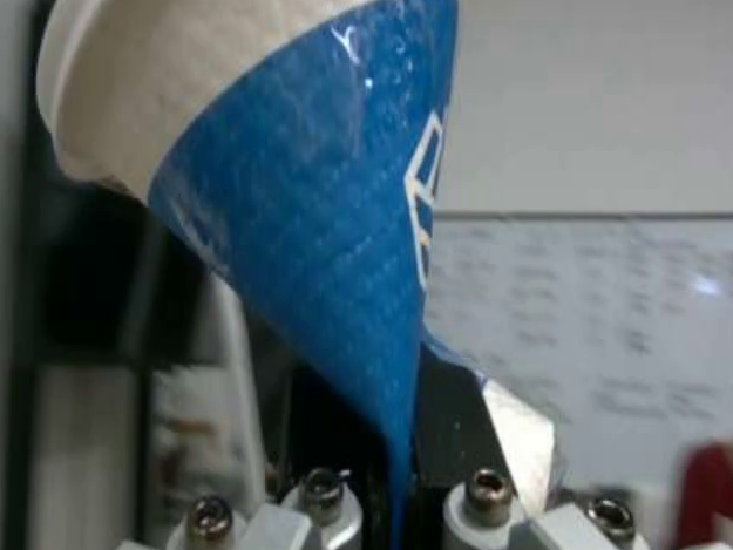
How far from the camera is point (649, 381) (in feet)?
7.744

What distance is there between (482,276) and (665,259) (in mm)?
730

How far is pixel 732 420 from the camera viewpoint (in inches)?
92.21

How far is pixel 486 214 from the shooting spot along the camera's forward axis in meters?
2.449

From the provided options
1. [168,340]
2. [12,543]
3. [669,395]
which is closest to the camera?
[12,543]

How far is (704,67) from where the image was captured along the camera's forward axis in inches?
98.63

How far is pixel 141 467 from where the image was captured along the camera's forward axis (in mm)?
1148

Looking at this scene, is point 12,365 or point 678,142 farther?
point 678,142

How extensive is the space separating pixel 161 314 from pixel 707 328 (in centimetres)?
219.6

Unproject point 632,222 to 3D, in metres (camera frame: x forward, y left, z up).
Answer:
(2.414, -1.087, 0.158)

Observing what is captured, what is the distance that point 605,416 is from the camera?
2357 mm

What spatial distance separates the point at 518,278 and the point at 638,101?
2.500 ft

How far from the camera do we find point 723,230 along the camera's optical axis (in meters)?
2.397

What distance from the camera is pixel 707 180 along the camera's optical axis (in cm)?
247.1

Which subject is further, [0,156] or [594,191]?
[594,191]

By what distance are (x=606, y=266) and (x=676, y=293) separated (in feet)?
0.924

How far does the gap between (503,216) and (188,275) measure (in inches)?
62.79

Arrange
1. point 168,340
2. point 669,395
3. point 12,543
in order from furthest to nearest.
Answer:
1. point 669,395
2. point 168,340
3. point 12,543

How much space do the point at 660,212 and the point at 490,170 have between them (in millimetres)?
708

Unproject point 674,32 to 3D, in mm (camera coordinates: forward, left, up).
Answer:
(2521, -1289, 759)

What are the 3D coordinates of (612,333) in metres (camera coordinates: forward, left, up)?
(2.380, -1.005, -0.184)

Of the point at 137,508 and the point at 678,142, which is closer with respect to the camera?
the point at 137,508

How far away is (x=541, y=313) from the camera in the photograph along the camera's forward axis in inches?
94.38
